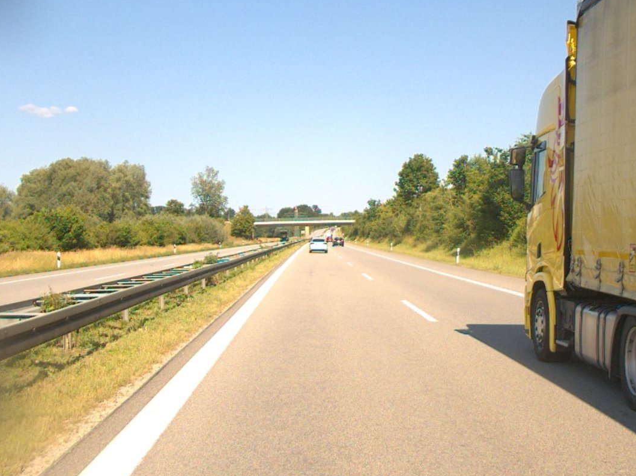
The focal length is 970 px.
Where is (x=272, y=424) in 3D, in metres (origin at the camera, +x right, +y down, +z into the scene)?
(-0.37, 1.44, 7.88)

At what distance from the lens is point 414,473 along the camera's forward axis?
248 inches

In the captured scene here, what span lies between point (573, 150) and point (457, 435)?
4788 millimetres

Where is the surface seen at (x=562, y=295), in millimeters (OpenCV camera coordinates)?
(2931, 655, 11586)

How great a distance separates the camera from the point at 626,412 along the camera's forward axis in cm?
849

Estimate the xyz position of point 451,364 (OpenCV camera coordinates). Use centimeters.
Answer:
(162, 146, 1175)

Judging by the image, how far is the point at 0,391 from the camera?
29.4 ft

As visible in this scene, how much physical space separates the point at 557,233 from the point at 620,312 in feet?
7.55

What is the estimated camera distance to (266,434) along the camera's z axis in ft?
24.4

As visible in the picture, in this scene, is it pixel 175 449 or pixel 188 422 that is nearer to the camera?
pixel 175 449

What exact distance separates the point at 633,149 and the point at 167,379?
517 centimetres

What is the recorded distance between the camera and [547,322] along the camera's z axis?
12293 mm

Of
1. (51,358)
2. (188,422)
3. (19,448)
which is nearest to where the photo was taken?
(19,448)

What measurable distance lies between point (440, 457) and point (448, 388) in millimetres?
2970

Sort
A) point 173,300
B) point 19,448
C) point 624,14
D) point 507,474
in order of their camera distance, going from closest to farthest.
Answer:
point 507,474
point 19,448
point 624,14
point 173,300

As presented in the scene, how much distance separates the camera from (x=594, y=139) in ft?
33.5

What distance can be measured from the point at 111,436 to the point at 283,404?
76.1 inches

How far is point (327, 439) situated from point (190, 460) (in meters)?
1.19

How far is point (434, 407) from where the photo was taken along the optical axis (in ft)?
28.6

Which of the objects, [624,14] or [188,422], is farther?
[624,14]

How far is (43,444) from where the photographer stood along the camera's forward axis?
702cm

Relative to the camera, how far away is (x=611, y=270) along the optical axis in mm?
9457

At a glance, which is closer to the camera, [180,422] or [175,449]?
[175,449]
